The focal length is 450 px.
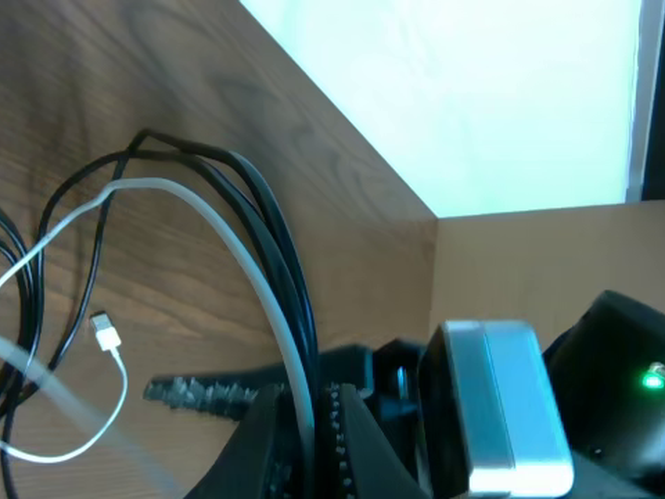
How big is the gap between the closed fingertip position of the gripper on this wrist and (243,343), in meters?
0.391

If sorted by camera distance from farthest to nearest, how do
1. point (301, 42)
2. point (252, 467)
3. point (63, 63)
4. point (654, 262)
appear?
point (654, 262)
point (301, 42)
point (63, 63)
point (252, 467)

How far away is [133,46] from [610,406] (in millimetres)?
397

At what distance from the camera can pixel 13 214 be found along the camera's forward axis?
0.281m

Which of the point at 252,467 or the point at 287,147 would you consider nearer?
the point at 252,467

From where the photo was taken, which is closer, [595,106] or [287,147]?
[287,147]

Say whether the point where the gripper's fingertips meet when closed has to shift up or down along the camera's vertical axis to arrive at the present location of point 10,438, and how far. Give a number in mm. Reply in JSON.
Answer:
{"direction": "down", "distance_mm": 88}

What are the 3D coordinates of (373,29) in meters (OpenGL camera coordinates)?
(0.045, 0.244, -0.501)

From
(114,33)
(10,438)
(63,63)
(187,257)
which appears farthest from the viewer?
(187,257)

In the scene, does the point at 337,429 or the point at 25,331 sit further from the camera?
the point at 25,331

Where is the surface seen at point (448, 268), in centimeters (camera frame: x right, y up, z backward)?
(24.8, -4.0, -98.7)

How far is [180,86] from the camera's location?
40.4cm

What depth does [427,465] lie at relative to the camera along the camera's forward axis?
0.503 ft

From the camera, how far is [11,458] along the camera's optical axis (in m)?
0.278

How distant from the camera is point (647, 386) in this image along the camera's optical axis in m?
0.158

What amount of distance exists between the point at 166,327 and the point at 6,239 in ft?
0.485

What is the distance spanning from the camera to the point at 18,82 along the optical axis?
0.933ft

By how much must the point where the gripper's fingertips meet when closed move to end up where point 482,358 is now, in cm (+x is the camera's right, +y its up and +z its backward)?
(4.3, 0.7, -2.0)

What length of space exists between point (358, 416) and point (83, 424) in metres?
0.323

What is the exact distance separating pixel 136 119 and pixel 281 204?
20.5 cm

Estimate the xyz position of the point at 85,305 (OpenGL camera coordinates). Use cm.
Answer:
(-18.3, -4.1, -32.1)

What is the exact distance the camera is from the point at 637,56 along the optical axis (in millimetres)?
511

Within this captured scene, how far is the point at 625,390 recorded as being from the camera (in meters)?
0.163

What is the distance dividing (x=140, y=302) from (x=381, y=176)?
1.676 ft

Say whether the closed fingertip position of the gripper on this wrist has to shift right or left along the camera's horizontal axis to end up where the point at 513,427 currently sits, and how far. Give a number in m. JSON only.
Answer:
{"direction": "right", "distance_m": 0.047}

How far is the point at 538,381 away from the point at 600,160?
2.421 feet

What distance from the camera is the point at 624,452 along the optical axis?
0.164 metres
